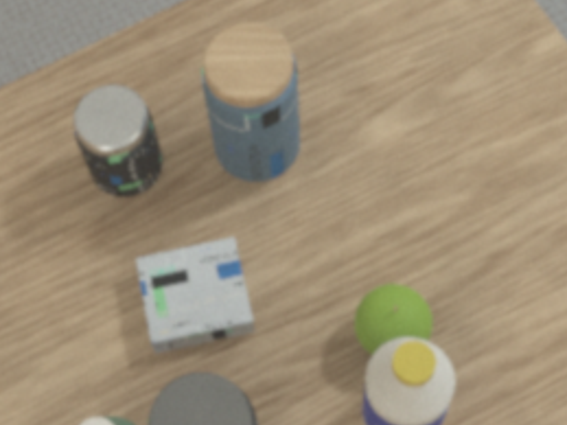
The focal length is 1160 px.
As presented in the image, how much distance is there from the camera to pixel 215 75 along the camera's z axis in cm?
91.7

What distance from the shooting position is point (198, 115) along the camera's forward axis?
3.523ft

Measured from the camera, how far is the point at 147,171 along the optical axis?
1.013 m

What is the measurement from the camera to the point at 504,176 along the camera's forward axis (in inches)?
40.86
